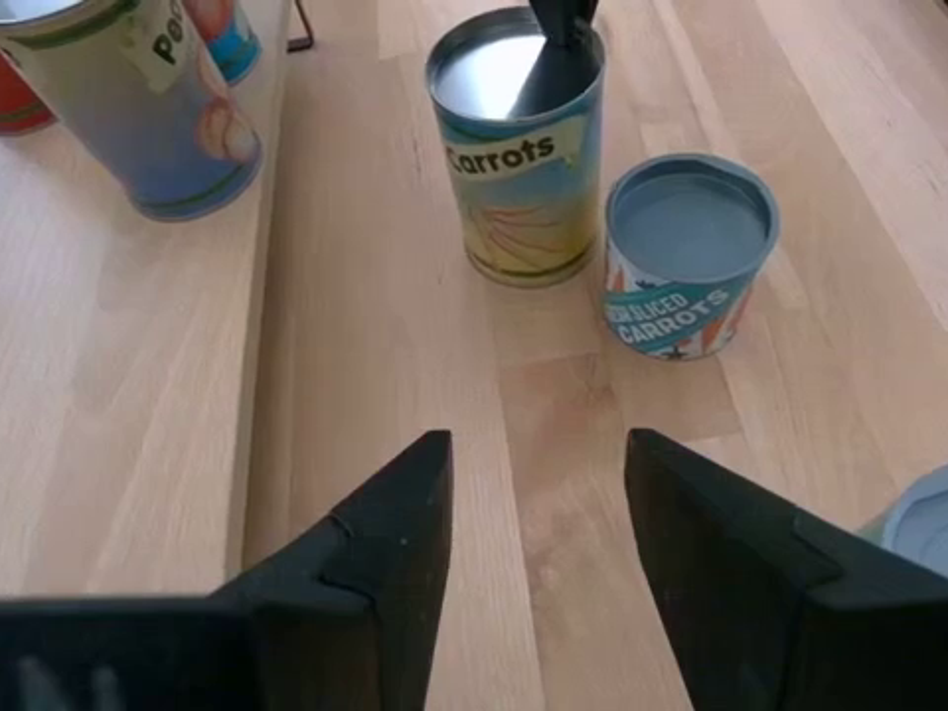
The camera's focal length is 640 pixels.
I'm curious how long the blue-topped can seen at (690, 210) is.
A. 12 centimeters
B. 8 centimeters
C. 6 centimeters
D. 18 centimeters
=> B
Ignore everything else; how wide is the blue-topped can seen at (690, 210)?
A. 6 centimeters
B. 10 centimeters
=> A
